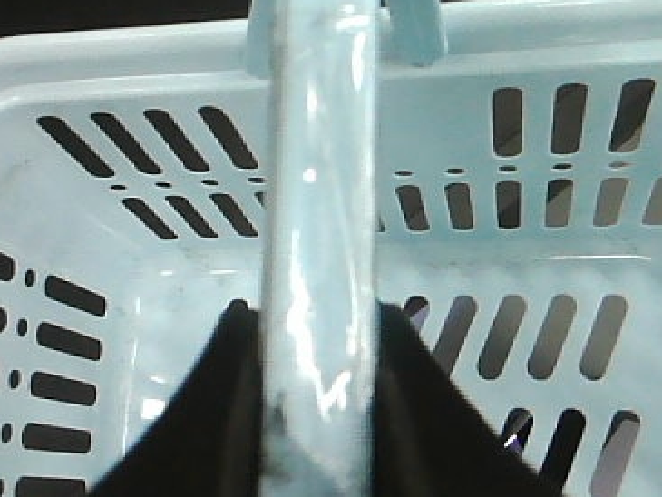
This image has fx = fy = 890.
What's the spatial distance between pixel 354,487 and pixel 175,89? Give it in inches. Digits only.
Answer: 6.7
From where the camera is, is pixel 338,454 the more distant one compared to pixel 175,89? Write 1 for yes and 0 for no.
Answer: 0
Is pixel 194,97 out past 20 in from the camera? Write 1 for yes and 0 for no.
Answer: 0
